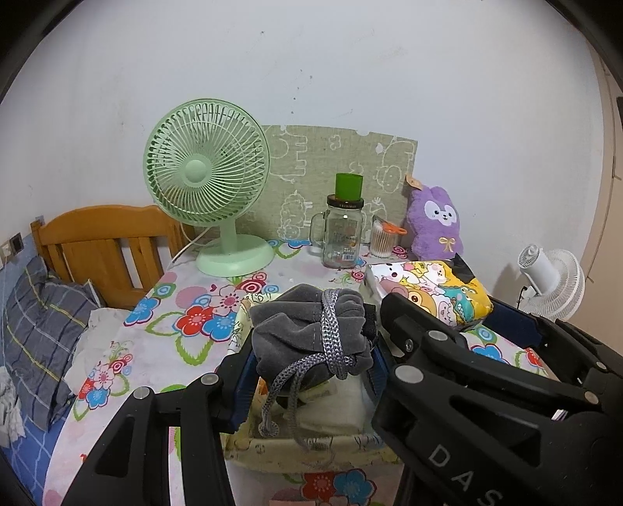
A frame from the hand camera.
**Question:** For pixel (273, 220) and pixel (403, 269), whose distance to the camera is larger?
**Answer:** Pixel (273, 220).

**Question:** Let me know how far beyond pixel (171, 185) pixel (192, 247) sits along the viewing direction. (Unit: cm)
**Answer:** 22.9 centimetres.

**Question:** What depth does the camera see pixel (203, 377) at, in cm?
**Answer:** 7.4 centimetres.

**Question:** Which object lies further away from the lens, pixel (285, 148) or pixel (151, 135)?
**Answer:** Pixel (285, 148).

